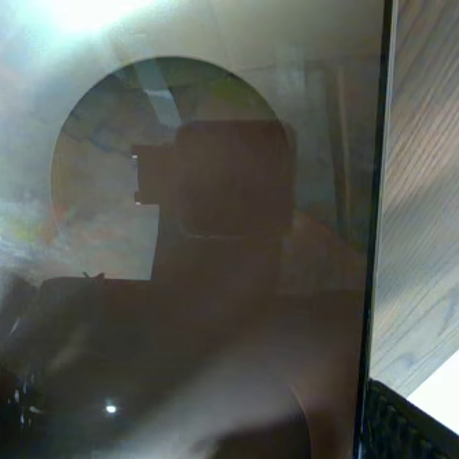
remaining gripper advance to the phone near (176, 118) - 1.8cm
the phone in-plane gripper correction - left 0.0cm / up 5.7cm
